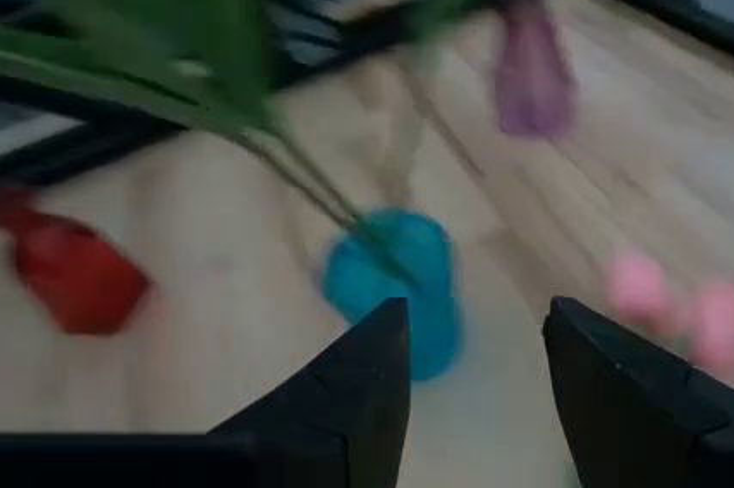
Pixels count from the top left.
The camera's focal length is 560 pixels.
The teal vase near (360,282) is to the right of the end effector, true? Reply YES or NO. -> NO
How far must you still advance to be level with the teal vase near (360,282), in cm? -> Approximately 14.5 centimeters
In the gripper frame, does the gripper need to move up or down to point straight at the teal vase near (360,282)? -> Down
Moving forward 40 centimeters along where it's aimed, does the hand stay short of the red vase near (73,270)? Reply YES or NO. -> NO
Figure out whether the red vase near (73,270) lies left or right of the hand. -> Left
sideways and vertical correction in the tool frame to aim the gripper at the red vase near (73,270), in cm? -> Left: 25.0 centimeters, then down: 10.3 centimeters
